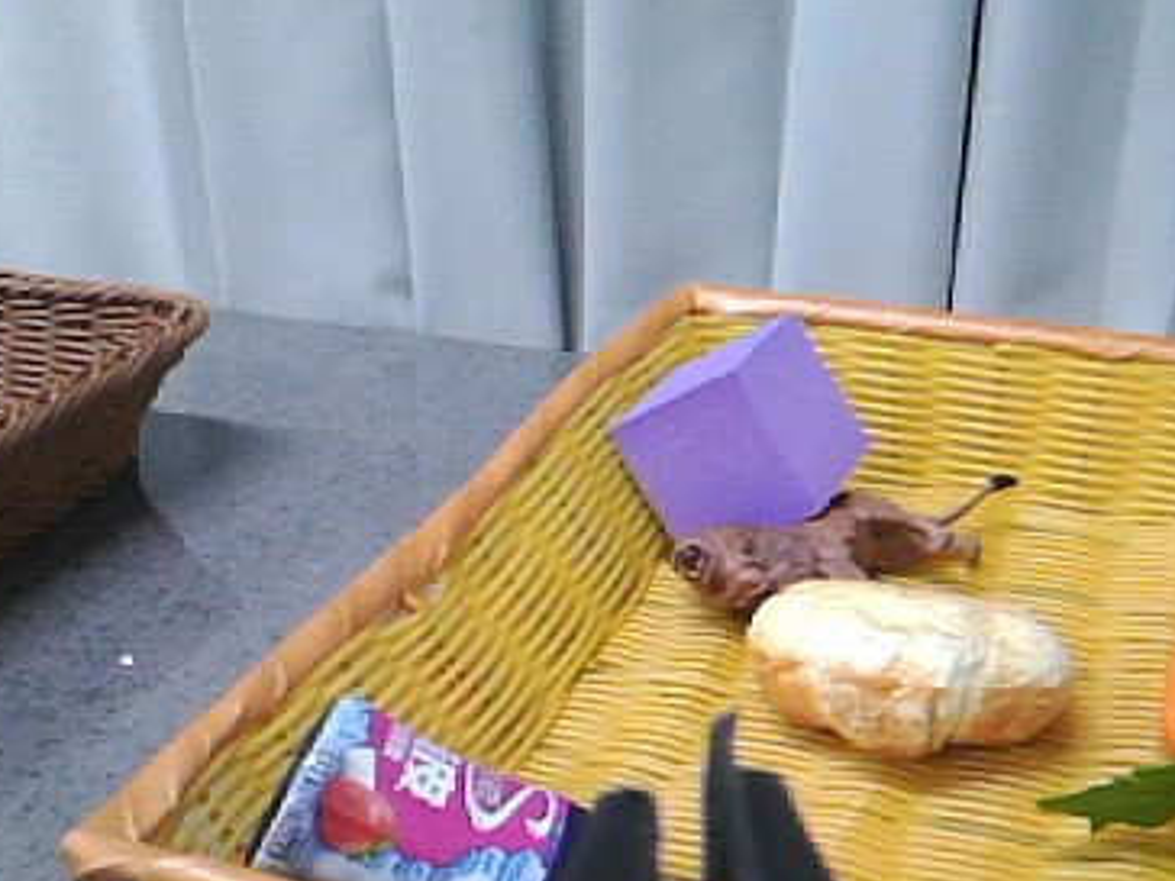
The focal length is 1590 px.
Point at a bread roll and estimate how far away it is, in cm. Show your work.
Position in the image: (908, 669)
Edge pixels: (756, 669), (1073, 669)
Size in pixels = 1073 − 756 = 317 px
Physical size ≈ 9.3 cm
Depth = focal length × physical size ÷ size in pixels = 1590 × 9.3 ÷ 317 = 46.6 cm
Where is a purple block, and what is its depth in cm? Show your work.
Position in the image: (750, 434)
Edge pixels: (650, 496), (838, 388)
Size in pixels = √((838 − 650)² + (496 − 388)²) = 217 px
Physical size ≈ 7.9 cm
Depth = focal length × physical size ÷ size in pixels = 1590 × 7.9 ÷ 217 = 57.9 cm
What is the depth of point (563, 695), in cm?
50.5
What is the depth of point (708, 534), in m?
0.55
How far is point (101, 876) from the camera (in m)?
0.34
